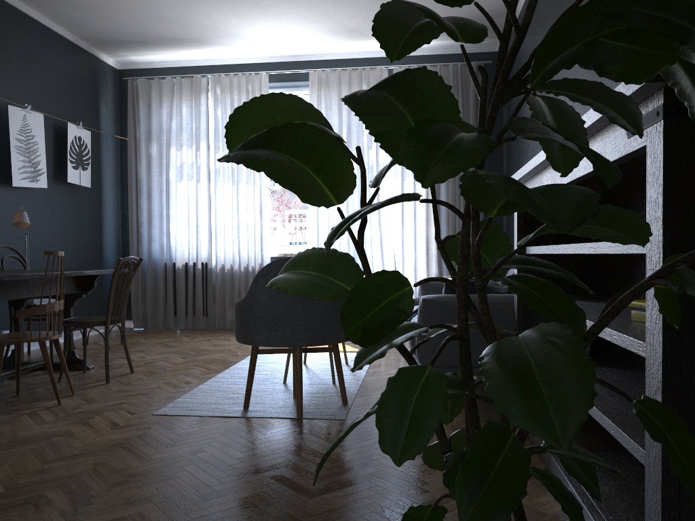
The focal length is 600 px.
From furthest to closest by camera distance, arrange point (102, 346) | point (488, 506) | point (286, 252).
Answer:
point (286, 252), point (102, 346), point (488, 506)

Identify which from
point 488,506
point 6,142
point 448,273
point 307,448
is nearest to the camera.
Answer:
point 488,506

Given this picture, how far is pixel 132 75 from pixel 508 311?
554cm

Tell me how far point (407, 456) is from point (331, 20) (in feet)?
18.0

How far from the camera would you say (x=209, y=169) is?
21.5 ft

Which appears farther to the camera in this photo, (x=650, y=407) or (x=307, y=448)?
(x=307, y=448)

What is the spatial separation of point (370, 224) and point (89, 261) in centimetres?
295

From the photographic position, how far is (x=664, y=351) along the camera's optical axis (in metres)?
1.16

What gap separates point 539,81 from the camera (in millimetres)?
856

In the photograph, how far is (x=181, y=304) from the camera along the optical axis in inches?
262

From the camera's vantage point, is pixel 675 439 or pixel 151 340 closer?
pixel 675 439

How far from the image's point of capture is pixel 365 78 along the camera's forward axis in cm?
634

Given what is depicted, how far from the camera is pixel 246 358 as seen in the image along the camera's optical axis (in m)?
4.74

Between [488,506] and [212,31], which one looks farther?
[212,31]

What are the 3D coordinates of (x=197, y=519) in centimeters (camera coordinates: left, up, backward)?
(47, -77, -186)

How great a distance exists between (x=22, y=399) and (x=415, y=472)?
245 centimetres

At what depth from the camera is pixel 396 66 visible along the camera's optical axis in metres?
6.29

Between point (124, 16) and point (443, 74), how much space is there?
10.3ft

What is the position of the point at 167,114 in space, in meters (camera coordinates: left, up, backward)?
(1.98, 1.70, -6.60)

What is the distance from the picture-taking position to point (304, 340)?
3.01m

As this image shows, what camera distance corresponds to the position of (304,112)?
1.09m

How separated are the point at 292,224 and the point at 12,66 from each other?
3.08 metres

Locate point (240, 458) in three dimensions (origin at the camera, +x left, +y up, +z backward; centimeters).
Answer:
(43, -76, -242)
